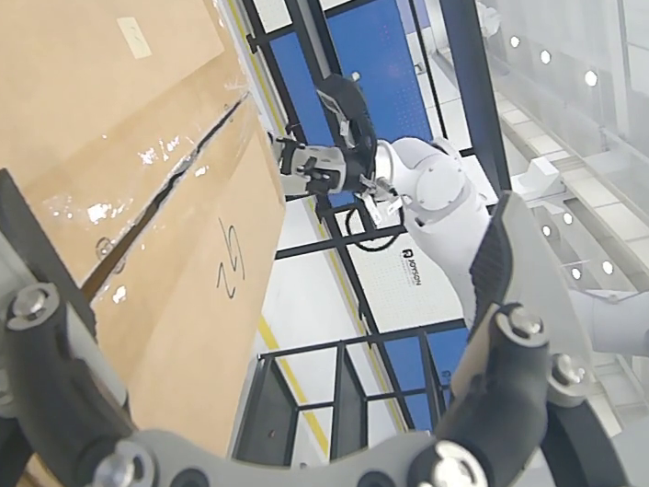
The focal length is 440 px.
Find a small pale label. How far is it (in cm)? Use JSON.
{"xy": [130, 26], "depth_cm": 21.0}
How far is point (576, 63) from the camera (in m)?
4.926
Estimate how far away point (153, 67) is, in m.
0.222
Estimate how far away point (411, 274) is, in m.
3.599
